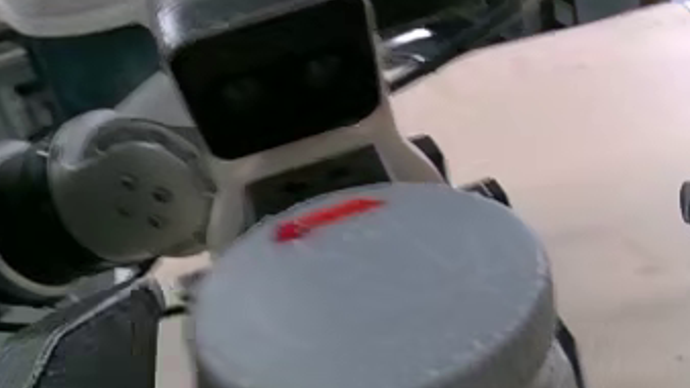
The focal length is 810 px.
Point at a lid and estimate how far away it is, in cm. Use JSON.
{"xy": [374, 317], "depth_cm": 8.9}
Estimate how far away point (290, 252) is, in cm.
10.6
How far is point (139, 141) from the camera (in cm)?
26.7
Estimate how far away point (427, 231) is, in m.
0.102
